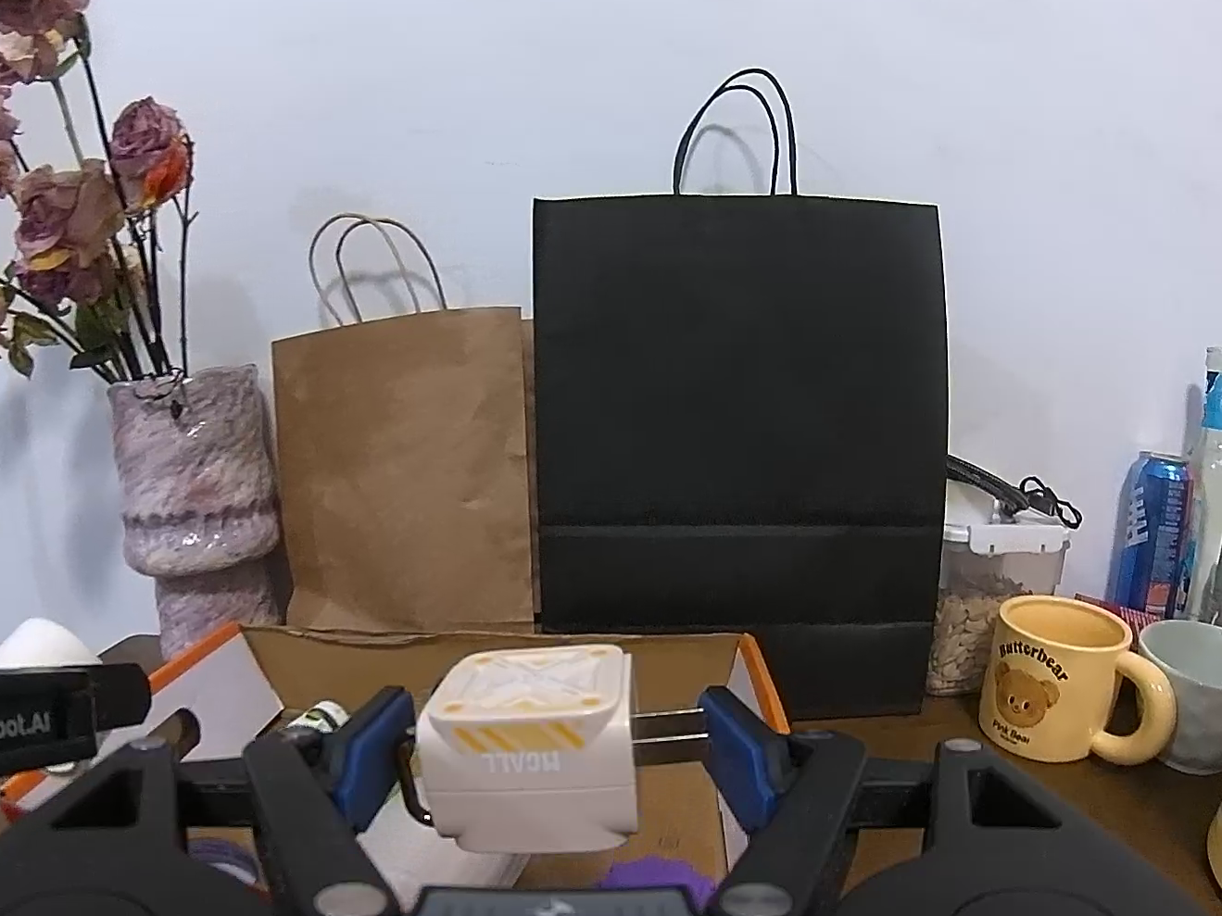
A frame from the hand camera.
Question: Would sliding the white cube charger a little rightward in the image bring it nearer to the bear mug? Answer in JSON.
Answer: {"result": "yes"}

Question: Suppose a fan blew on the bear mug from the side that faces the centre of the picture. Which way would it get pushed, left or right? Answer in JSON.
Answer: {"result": "right"}

